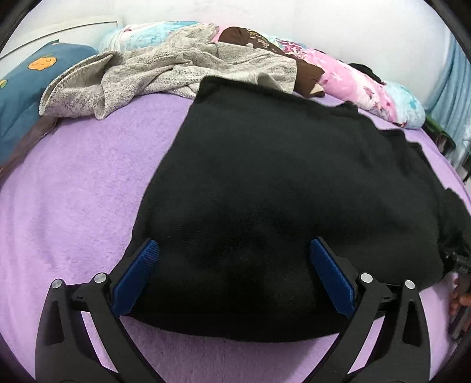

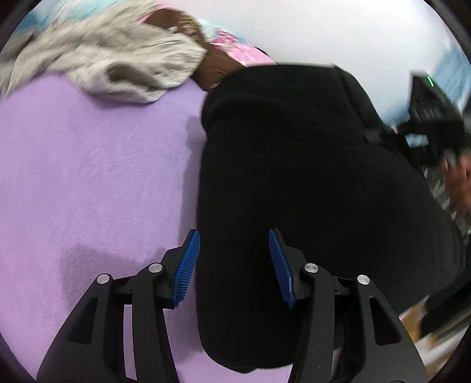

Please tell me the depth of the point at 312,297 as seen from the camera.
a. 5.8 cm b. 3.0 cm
a
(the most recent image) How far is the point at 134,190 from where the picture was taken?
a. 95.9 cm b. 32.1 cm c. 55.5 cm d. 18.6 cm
d
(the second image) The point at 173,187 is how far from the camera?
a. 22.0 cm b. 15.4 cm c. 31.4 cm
a
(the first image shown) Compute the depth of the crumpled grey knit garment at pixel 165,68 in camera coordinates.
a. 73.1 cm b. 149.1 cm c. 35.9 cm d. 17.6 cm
c
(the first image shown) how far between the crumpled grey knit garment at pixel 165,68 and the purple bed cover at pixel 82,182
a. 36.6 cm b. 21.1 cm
a
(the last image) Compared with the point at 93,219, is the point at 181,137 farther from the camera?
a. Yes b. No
a
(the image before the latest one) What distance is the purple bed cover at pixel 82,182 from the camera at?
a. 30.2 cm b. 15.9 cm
b
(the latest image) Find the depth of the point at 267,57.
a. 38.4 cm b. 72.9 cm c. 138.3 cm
b
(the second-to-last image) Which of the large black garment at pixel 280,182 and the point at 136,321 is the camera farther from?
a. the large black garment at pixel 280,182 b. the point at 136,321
a
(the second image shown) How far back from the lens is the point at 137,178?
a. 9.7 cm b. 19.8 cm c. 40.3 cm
b
